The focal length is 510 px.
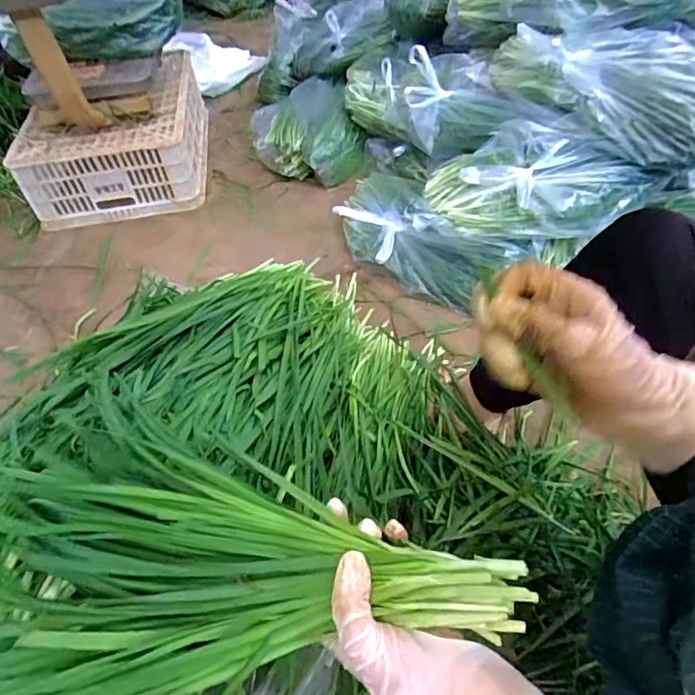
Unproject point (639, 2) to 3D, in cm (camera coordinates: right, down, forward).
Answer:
(55.9, -66.1, 93.5)

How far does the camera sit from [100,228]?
4.119 ft

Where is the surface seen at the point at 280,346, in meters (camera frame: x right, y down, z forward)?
(-0.085, -0.002, 0.644)

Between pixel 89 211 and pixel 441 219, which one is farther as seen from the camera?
pixel 89 211

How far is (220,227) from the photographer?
1231 mm

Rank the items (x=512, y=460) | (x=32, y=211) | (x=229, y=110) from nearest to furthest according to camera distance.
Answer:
(x=512, y=460), (x=32, y=211), (x=229, y=110)

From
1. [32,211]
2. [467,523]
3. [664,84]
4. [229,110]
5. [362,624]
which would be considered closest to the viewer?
[362,624]

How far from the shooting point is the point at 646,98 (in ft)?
2.91

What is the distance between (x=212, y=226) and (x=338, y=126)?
41.5 cm

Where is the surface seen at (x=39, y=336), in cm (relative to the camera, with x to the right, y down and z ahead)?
(-62.6, -2.3, 103.4)

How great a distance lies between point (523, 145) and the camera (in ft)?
3.15

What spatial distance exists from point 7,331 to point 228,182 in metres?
0.64

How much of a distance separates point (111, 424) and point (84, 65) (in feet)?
3.50

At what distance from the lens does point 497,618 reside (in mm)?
324

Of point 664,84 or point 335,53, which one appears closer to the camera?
point 664,84

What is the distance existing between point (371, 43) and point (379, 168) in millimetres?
362

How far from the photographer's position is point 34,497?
0.41 metres

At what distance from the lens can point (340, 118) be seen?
1286 millimetres

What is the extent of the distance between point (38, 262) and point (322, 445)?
0.97 meters

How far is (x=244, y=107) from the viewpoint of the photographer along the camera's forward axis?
160.6cm

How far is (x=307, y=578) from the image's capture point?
1.119 ft

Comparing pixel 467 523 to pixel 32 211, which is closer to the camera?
pixel 467 523

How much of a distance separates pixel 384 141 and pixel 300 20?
69.7 cm
